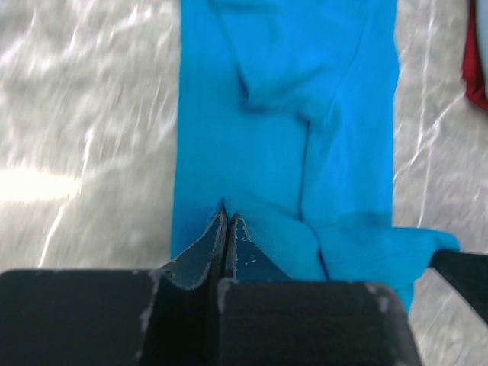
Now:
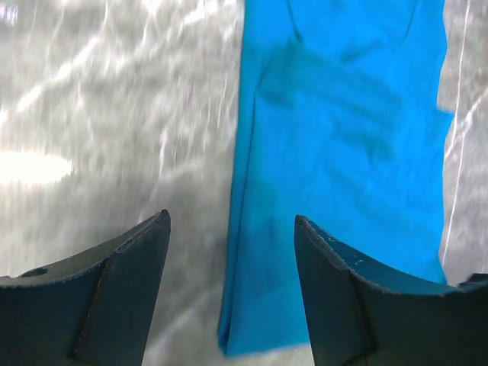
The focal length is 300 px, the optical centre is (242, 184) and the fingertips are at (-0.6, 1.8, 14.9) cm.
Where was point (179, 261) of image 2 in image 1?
[101, 256]
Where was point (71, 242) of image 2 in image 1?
out of view
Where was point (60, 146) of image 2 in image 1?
out of view
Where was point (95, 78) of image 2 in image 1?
[18, 78]
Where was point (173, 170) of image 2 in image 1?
[98, 167]
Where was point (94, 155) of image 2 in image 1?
[14, 150]
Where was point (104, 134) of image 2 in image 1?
[25, 130]
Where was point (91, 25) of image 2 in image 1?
[17, 28]
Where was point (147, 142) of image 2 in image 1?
[71, 139]
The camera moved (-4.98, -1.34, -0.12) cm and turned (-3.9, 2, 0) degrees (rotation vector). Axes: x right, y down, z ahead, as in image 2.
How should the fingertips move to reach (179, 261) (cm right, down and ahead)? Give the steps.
Same point in image 1: (101, 256)
Lens distortion: small
Without the rotation = (101, 256) rotated by (3.9, -2, 0) degrees = (90, 236)
Parallax in x = 90 - 179 = -89 px
Pixels from centre = 90 - 242 = -152 px
Depth = (focal length * move right - pixels from centre * move ahead) / parallax = (300 * (-4.98) - (-152) * (-0.12)) / (-89) = (-1494 - 18.24) / (-89) = -1512.24 / (-89) = 17.0 cm
Right of the camera = (x - centre x) * depth / focal length = (179 - 242) * 17.0 / 300 = -3.6 cm
Down from the camera = (y - centre y) * depth / focal length = (261 - 184) * 17.0 / 300 = 4.4 cm
From the fingertips = (right, down, depth) - fingertips = (-3.6, 4.4, 17.0) - (-0.6, 1.8, 14.9) = (-3.0, 2.6, 2.1) cm
Is that point where the fingertips would close? no
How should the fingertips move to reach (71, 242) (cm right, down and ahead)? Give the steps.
Same point in image 1: out of view, so can't triangulate
Estimated depth ~ 14.3 cm
Right of the camera ~ -8.3 cm
Down from the camera ~ 2.8 cm
From the fingertips = (right, down, depth) - fingertips = (-8.3, 2.8, 14.3) - (-0.6, 1.8, 14.9) = (-7.7, 1.0, -0.6) cm
Is that point where the fingertips would close? no
